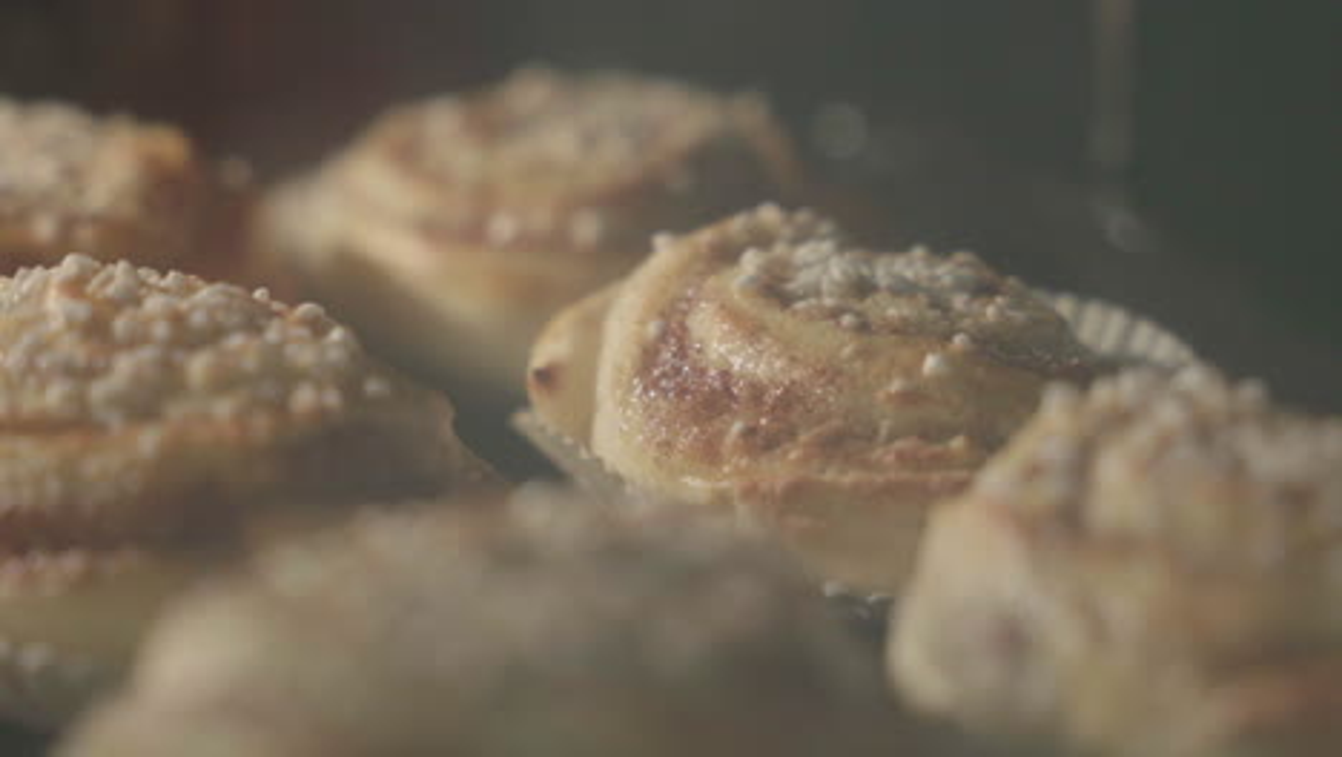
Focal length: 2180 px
Operator: Which one is closer up, the cinnamon bun near (804, 379) or the surface at (331, 262)?
Robot: The cinnamon bun near (804, 379).
Operator: Checking: how far is the surface at (778, 632) from my camera right now? No need to be exact.
Robot: About 26 cm.
Operator: What is the distance between the surface at (778, 632) and the cinnamon bun near (804, 379), measured point to point? No need to be exact.
Robot: About 9 cm.
Operator: The surface at (101, 520) is how far from the camera? No need to be exact.
Robot: About 30 cm.
Operator: Please determine how far apart the surface at (64, 385) and the surface at (331, 262) are. No need to be exact.
Robot: About 18 cm.
